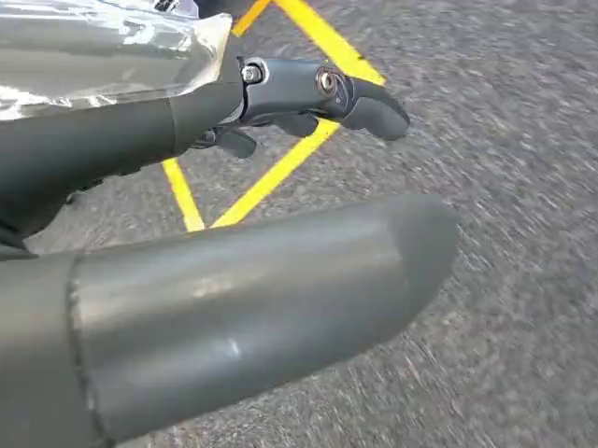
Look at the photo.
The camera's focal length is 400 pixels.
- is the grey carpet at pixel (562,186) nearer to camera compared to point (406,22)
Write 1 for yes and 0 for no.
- 1
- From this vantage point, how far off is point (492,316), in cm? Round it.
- roughly 57 centimeters
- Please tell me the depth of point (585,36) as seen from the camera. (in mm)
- roughly 563 millimeters
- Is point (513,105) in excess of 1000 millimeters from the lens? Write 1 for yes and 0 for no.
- 0
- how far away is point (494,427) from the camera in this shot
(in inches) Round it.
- roughly 21 inches
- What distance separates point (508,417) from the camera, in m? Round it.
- roughly 0.54 meters
